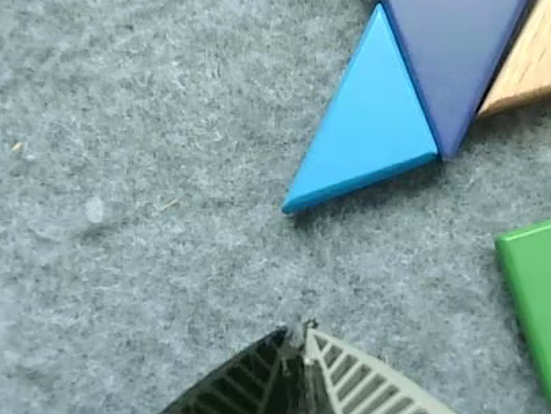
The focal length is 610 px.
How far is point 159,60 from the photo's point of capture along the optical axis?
0.146m

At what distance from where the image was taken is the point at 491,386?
4.84 inches

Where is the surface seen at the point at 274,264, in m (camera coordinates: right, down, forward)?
(0.000, 0.013, 0.135)

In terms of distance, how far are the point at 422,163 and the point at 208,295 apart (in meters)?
0.055

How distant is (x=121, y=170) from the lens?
0.476 ft

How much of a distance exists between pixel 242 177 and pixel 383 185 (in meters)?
0.032

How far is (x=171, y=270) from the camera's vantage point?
14.0cm

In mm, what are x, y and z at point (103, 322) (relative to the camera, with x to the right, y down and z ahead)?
(-38, 26, 141)

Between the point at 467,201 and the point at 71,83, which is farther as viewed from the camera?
the point at 71,83

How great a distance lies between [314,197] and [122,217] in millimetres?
46

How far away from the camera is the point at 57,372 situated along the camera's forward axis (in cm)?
14.2

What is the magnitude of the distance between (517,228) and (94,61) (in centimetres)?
10.3

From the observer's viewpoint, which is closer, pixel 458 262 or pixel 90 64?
pixel 458 262

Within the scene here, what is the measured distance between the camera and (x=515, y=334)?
0.123 m

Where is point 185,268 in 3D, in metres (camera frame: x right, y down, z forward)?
(-0.020, 0.014, 0.139)

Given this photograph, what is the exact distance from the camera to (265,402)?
104 mm

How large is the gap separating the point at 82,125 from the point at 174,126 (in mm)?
22

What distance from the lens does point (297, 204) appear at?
12.8 centimetres

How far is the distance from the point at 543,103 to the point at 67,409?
0.124 metres

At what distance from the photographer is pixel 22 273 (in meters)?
0.147

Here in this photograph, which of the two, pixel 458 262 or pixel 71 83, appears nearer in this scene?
pixel 458 262
